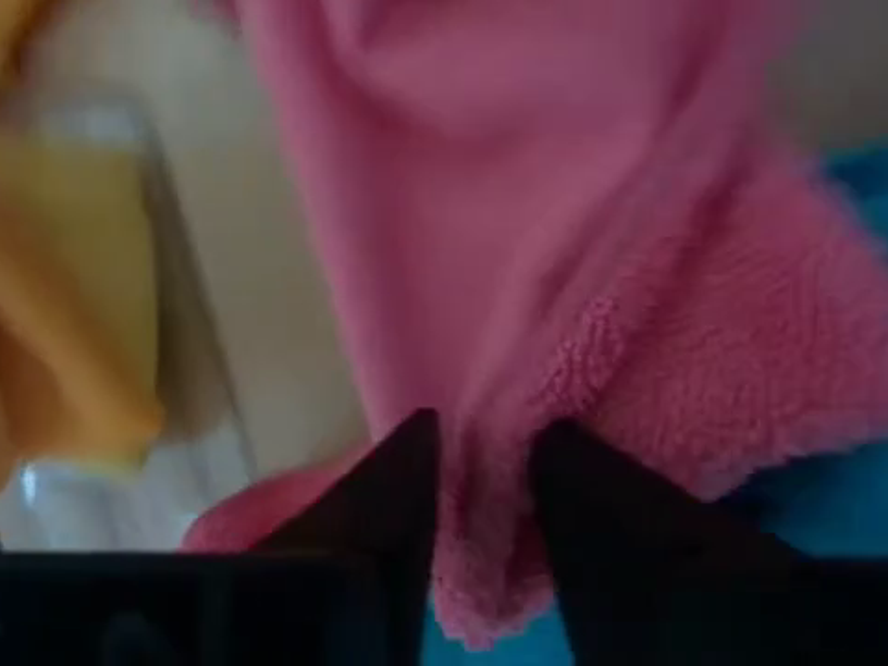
<question>Compute the distance along the gripper's forward axis from the finger tips to the pink towel at (585, 278). Use metres.</question>
<answer>0.009 meters</answer>
<question>With respect to the gripper, is the pink towel at (585, 278) located on the left or on the right?
(A) right
(B) left</question>
<answer>A</answer>
